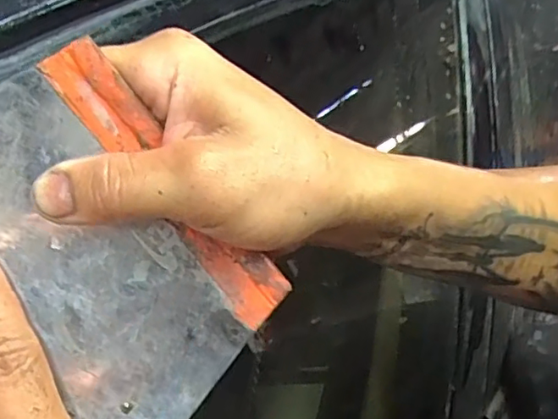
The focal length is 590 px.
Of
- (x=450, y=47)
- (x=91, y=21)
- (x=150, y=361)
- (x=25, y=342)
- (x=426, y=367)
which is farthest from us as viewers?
(x=426, y=367)

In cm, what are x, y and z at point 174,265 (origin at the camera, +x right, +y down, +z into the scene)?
(-3.8, 2.0, 21.1)

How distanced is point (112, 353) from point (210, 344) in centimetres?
3.5

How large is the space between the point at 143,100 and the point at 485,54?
43.5 cm

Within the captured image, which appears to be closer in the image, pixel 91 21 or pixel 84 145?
pixel 84 145

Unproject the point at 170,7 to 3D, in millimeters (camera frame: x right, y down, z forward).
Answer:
(-54, -100, 284)

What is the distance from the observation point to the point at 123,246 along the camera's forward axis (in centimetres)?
20.7

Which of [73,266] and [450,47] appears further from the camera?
[450,47]

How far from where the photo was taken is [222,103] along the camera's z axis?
0.19 m

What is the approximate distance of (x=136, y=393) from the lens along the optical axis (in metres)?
0.20

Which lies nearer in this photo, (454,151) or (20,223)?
(20,223)

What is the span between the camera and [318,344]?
0.71 meters

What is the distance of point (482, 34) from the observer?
54.2cm

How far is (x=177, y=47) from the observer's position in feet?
0.65

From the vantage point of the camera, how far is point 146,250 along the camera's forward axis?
0.684 feet

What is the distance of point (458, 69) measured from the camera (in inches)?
20.16

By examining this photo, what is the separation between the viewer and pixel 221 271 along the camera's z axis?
0.21 metres

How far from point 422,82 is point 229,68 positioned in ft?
1.00

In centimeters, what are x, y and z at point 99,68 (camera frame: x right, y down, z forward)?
(-6.0, -4.7, 19.1)

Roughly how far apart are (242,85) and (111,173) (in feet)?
0.18

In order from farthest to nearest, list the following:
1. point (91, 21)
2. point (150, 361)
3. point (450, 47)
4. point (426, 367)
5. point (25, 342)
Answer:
point (426, 367) → point (450, 47) → point (91, 21) → point (150, 361) → point (25, 342)

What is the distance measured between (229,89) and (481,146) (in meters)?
0.41

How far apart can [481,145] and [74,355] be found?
0.45 metres
